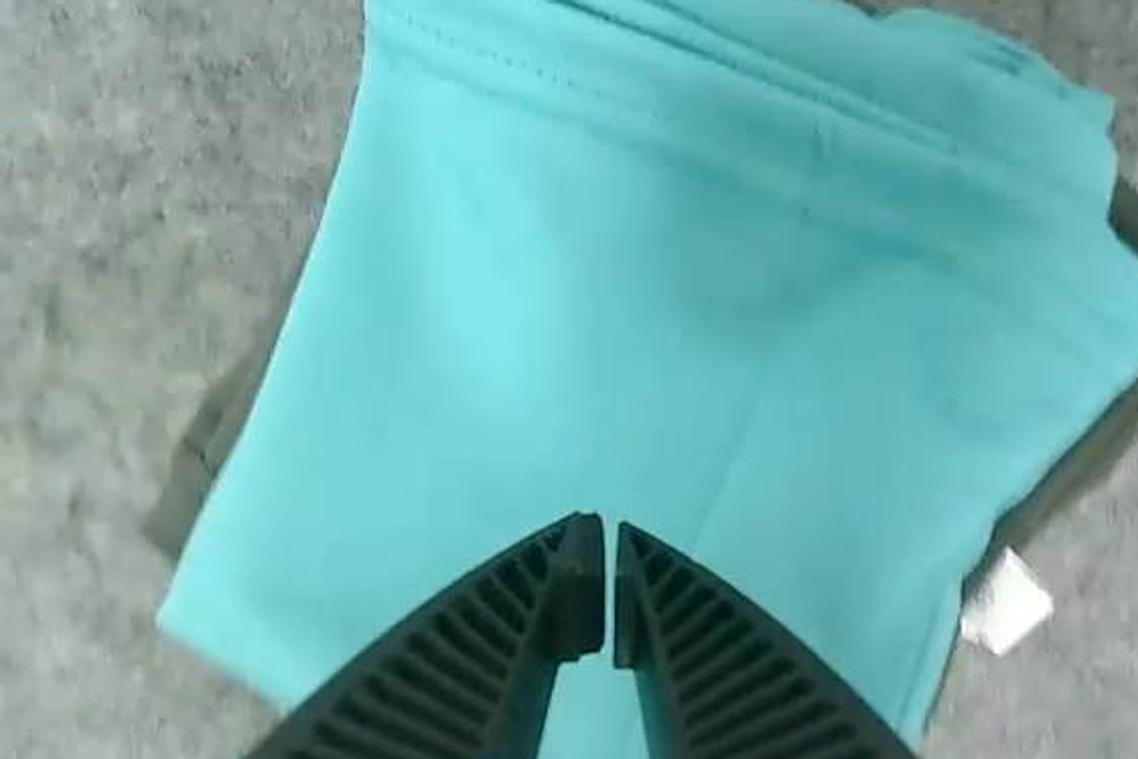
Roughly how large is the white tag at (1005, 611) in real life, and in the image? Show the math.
Real size ≈ 1.6 cm
Edges: (982, 645), (1032, 574)
Size in pixels = √((1032 - 982)² + (645 - 574)²) = 87 px
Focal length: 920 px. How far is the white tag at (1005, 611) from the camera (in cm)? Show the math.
Distance from the camera = focal length × real size / size in pixels = 920 × 1.6 / 87 = 16.9 cm
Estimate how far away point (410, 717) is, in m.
0.09
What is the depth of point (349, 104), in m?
0.22
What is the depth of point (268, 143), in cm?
22.4
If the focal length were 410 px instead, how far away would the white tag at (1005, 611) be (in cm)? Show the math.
Distance from the camera = focal length × real size / size in pixels = 410 × 1.6 / 87 = 7.5 cm
